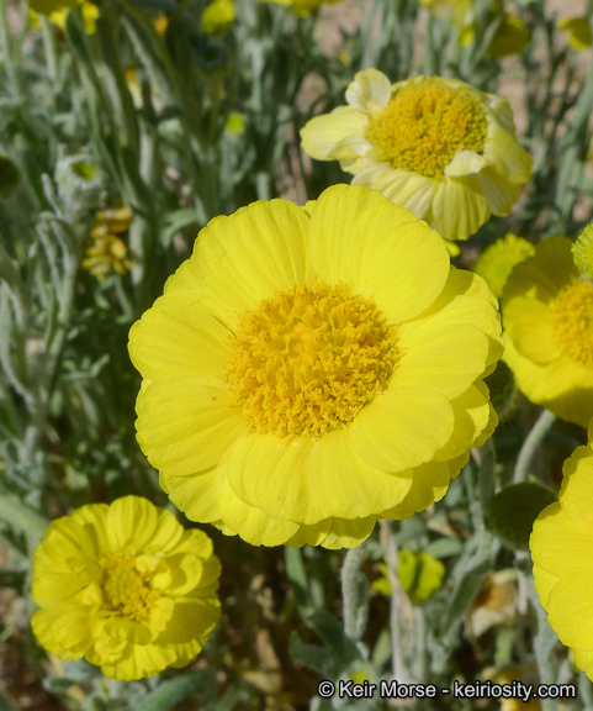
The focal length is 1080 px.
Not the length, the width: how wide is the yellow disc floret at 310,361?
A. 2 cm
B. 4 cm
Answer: A. 2 cm
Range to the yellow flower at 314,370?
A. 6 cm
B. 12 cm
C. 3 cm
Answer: B. 12 cm
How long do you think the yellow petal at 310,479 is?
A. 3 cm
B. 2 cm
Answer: B. 2 cm
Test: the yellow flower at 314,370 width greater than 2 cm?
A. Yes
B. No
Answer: A. Yes
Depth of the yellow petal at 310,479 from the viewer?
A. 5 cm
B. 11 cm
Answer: B. 11 cm
